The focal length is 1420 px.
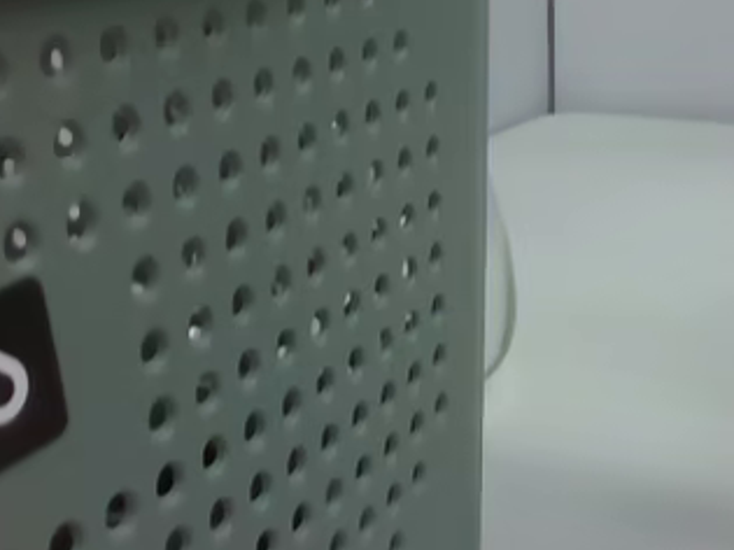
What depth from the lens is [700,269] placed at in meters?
0.54

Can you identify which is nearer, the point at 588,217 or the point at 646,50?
the point at 588,217

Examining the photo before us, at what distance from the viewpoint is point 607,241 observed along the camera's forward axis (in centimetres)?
57.6

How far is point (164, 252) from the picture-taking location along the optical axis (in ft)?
0.63

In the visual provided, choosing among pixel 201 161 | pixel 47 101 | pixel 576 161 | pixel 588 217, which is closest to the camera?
pixel 47 101

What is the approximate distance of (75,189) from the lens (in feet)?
0.58

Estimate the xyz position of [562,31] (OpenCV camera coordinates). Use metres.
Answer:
(0.113, -0.141, 0.823)

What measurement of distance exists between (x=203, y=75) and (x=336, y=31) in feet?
0.11

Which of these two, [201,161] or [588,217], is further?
[588,217]

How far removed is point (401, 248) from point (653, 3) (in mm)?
582

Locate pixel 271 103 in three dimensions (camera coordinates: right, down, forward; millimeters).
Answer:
(-14, -25, 211)

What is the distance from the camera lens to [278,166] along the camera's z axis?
214 millimetres

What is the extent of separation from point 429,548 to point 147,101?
0.12 metres

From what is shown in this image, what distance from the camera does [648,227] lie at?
0.59 m

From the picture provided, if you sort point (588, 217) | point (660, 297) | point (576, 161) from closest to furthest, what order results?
point (660, 297) < point (588, 217) < point (576, 161)

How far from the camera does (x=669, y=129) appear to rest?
76.9 centimetres

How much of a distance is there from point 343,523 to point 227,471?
3.8cm

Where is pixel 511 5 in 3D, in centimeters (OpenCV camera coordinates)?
(8.0, -14.8, 78.5)

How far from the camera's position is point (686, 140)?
2.422 feet

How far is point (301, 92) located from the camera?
0.712 ft

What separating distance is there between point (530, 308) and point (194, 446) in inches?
12.21

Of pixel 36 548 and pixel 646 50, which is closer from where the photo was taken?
pixel 36 548
